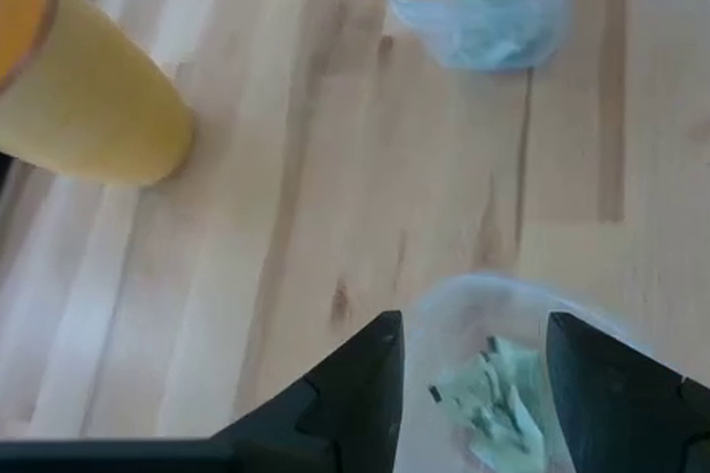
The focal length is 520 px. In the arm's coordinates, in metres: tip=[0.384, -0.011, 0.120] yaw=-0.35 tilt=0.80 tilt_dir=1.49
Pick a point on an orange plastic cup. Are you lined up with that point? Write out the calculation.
Orange plastic cup: at (38, 83)
Spot straight below the gripper: (527, 395)
Gap right in the picture ~ -0.188 m
Gap up in the picture ~ 0.124 m
Picture right, in the arm's axes = (cos(yaw), sin(yaw)) = (cos(-0.35), sin(-0.35)) = (0.939, -0.343)
Picture up, in the arm's axes = (-sin(yaw), cos(yaw)) = (0.343, 0.939)
Move = gap right * picture right + gap up * picture up = -0.188 * (0.939, -0.343) + 0.124 * (0.343, 0.939) = (-0.134, 0.181) m
New position = tip + move = (0.384, -0.011) + (-0.134, 0.181) = (0.250, 0.170) m
Distance to move = sqrt((-0.134)**2 + 0.181**2) = 0.225 m
Lined up (within 0.02 m)? 0.225 >= 0.02, so no
